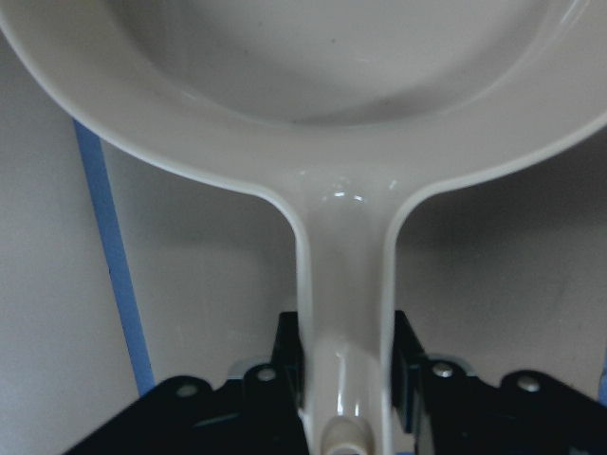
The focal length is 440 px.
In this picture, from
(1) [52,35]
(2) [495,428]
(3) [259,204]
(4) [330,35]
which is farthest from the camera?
(3) [259,204]

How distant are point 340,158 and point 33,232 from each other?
5.88 inches

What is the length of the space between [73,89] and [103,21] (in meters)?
0.042

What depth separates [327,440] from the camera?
0.142 m

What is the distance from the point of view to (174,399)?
0.337ft

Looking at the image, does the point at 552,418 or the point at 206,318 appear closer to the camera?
the point at 552,418

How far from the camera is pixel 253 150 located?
0.549 ft

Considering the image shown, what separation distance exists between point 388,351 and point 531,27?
129 mm

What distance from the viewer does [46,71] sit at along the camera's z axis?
0.139m

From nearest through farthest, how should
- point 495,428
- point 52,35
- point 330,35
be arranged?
point 495,428 < point 52,35 < point 330,35

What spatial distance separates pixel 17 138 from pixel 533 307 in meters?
0.247

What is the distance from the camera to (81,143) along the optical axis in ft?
0.633

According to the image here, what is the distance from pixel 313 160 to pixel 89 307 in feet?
0.455

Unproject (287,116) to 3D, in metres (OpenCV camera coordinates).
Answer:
(-0.009, -0.045, 0.180)

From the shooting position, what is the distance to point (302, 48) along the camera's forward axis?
17.1cm

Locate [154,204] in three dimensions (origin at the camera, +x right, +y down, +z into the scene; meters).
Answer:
(-0.071, -0.010, 0.201)

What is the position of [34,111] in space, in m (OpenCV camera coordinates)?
(-0.118, -0.049, 0.189)

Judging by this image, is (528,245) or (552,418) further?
(528,245)

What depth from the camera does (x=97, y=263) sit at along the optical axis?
210 millimetres

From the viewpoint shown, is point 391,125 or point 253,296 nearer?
point 391,125

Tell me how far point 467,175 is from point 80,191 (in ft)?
0.540

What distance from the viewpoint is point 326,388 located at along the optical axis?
0.486 ft

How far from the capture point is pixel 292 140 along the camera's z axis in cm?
17.4
